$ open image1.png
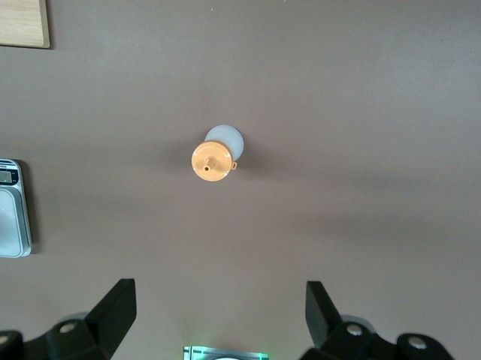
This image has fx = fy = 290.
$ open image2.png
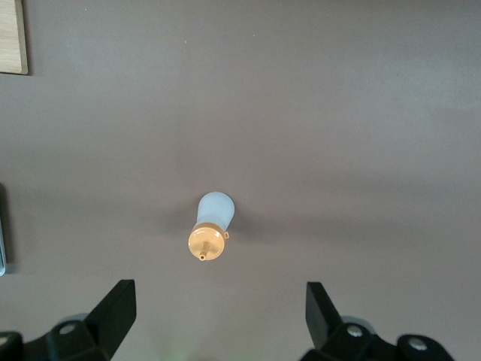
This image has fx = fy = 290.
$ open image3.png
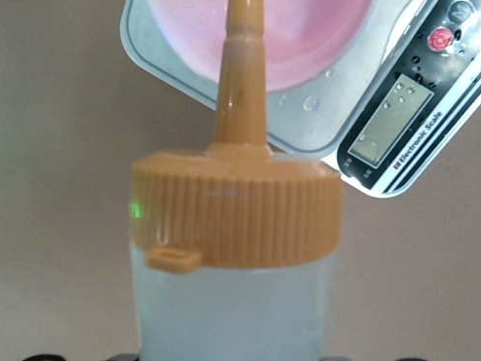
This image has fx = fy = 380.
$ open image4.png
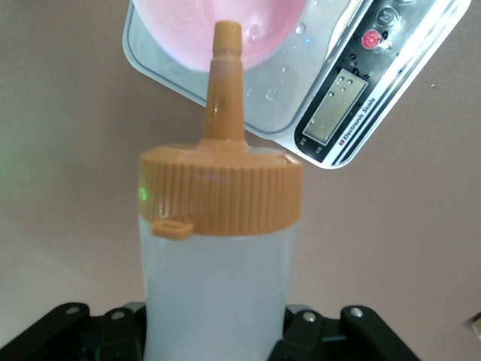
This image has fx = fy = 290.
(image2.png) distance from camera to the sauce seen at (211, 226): 424mm
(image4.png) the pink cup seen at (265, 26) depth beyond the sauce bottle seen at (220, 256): 105mm
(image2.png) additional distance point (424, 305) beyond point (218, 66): 113mm
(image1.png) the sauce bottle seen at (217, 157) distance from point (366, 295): 455mm
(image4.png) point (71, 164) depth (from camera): 337mm
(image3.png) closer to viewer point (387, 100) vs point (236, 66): point (236, 66)
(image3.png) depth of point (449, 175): 238mm
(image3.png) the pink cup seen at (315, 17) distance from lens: 163mm
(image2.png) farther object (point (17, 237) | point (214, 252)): point (17, 237)
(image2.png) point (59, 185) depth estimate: 567mm
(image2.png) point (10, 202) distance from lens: 577mm
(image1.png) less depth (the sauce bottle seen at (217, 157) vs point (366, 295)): the sauce bottle seen at (217, 157)
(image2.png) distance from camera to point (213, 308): 632mm
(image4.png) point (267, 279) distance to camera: 84mm
